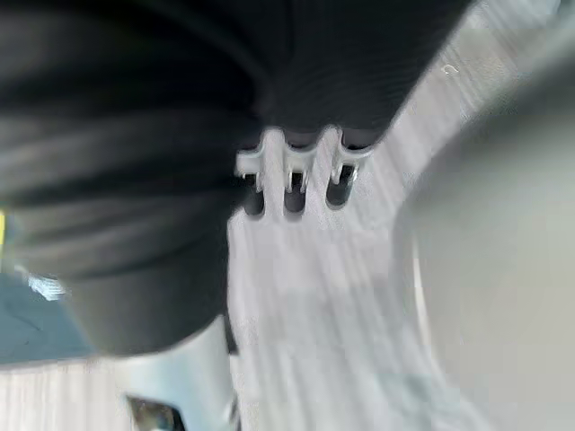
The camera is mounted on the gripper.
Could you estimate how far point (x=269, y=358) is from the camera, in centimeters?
About 62.5 cm from the camera.

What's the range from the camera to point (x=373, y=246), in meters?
0.582 m from the camera.

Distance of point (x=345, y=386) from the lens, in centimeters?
54.2 cm from the camera.

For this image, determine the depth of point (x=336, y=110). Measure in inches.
Approximately 2.7 in.

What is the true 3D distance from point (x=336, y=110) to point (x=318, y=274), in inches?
Estimated: 22.6 in.

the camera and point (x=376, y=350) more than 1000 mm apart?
No

